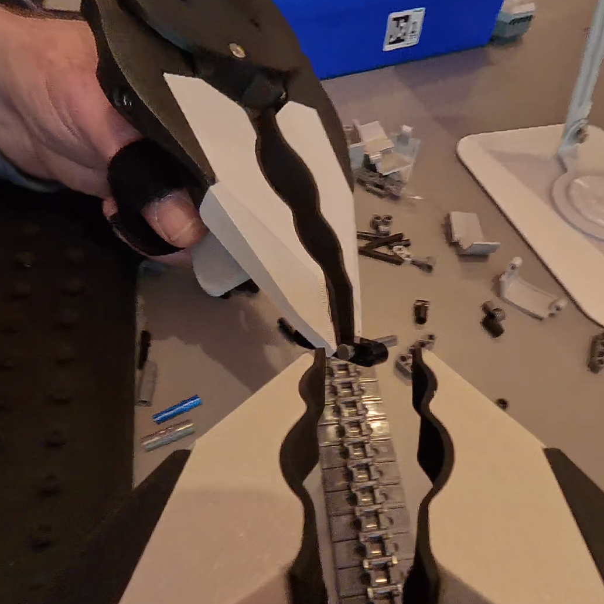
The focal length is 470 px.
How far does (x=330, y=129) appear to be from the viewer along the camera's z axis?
8.52 inches

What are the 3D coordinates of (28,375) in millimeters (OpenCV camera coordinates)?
(-122, 38, 234)

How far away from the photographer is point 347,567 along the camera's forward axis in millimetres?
189

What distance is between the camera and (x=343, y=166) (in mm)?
208

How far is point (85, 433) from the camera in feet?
0.706

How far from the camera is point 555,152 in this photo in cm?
42.3

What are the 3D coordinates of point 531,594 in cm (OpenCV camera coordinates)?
(3.2, 4.1, 5.5)

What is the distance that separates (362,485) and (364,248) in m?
0.168

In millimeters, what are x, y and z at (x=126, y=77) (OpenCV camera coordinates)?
(-50, -63, 168)

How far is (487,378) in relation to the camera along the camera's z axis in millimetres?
263

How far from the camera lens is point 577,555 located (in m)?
0.060

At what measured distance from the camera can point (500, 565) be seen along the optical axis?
0.060 meters

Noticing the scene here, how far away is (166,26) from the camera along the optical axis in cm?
18.3
